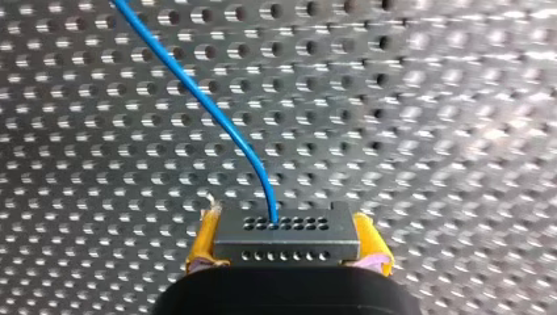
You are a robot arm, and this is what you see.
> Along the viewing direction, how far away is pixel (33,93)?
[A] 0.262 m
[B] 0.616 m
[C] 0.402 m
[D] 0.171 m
A
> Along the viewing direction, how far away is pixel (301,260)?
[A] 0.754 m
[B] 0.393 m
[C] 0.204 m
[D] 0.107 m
D
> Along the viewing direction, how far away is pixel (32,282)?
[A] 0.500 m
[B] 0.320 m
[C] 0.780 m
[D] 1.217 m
B
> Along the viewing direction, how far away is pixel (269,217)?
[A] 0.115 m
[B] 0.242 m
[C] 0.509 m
A
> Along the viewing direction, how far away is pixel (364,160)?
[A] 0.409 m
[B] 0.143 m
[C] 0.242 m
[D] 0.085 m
C
